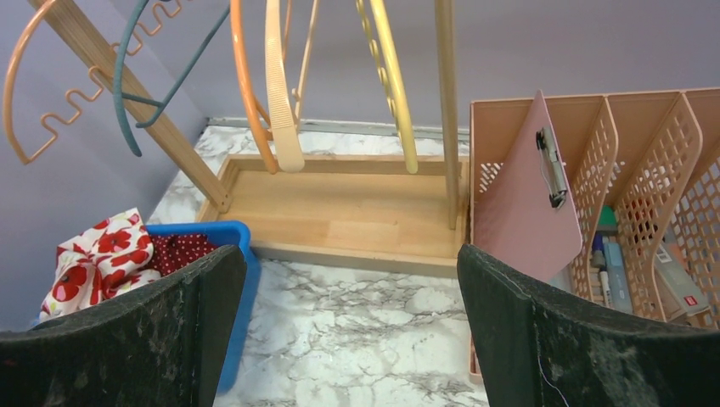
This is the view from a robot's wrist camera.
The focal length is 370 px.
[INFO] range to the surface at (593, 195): 494 mm
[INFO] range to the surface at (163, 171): 994 mm
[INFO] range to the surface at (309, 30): 708 mm
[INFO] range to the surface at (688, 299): 501 mm
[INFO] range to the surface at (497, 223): 573 mm
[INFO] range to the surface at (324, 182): 836 mm
